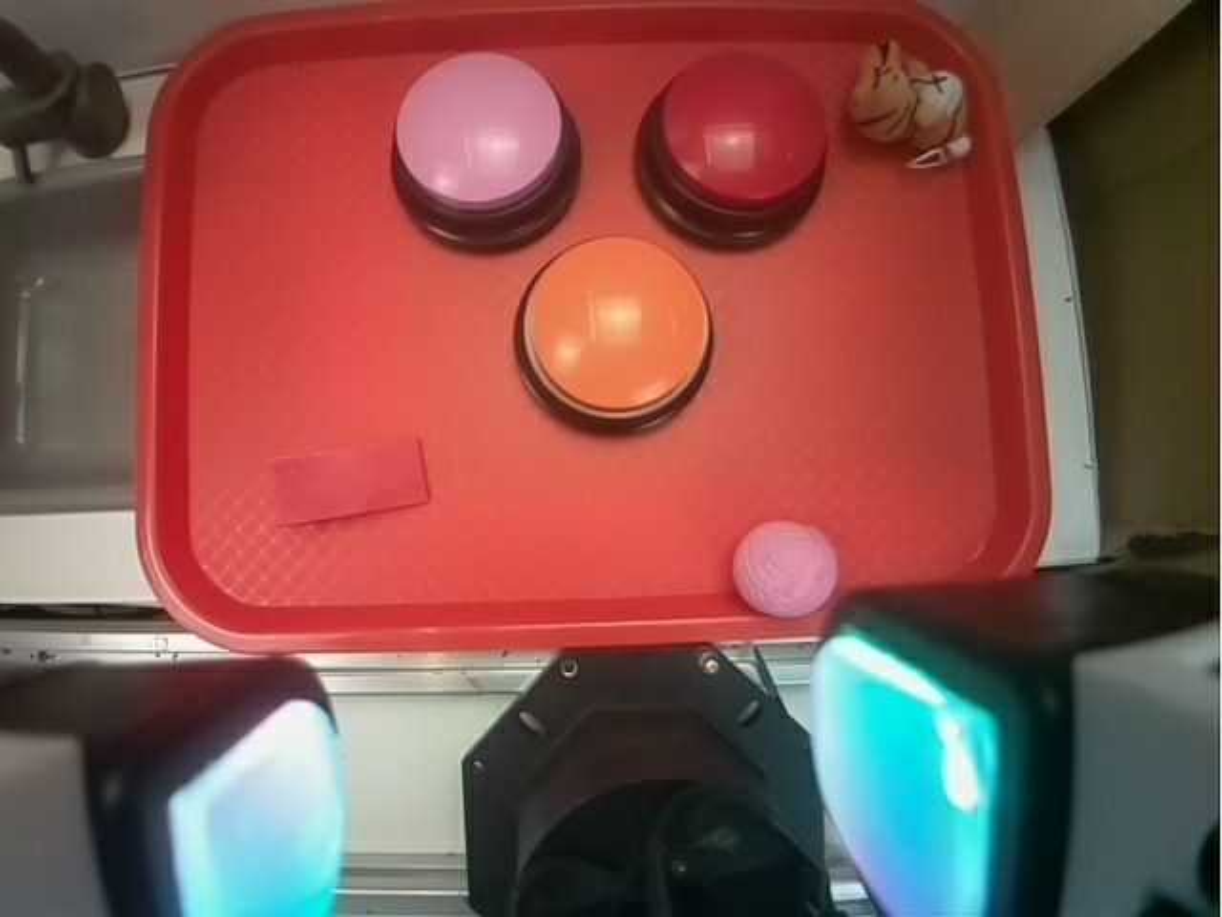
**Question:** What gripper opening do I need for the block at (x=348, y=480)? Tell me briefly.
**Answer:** Just about 3.2 cm.

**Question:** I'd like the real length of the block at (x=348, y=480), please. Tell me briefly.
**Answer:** close to 7.2 cm

